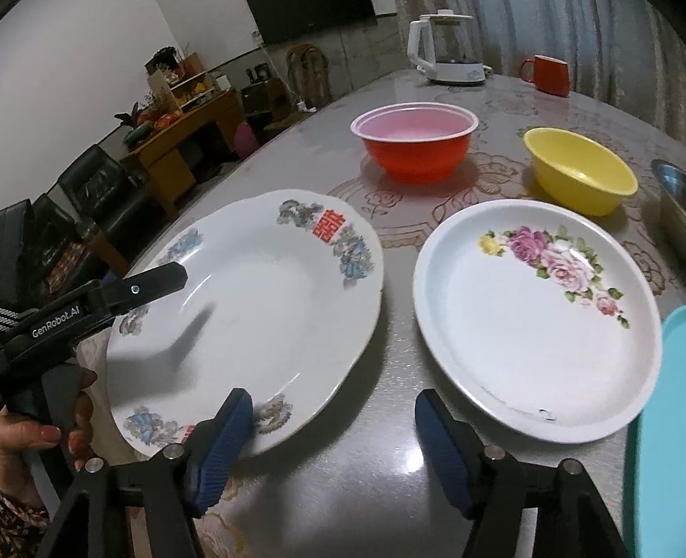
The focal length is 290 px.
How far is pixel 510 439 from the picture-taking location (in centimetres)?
10.6

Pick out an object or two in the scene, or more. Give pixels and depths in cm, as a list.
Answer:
- dragon-patterned plate (249, 314): 18.5 cm
- rose plate (530, 324): 13.8 cm

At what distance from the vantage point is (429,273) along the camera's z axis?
0.491ft

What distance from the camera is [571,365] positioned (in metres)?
0.12

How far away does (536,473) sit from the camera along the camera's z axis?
5.3cm

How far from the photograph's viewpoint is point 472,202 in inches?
8.68

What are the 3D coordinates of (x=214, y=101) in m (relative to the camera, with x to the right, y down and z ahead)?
(-1.160, -1.701, 2.198)

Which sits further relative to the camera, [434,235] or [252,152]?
[252,152]

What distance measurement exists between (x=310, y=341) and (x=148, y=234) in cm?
263.5

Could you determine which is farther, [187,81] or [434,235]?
[187,81]

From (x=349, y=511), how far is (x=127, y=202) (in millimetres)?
2706

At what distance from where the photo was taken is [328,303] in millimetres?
157

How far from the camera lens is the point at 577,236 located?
5.91 inches

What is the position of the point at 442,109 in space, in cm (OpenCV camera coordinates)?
(10.1, -17.6, 25.4)

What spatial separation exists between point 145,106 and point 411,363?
10.507ft

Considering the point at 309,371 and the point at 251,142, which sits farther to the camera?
the point at 251,142

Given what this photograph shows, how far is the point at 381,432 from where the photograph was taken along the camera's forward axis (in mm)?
125

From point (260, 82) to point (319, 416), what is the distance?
2.70 m
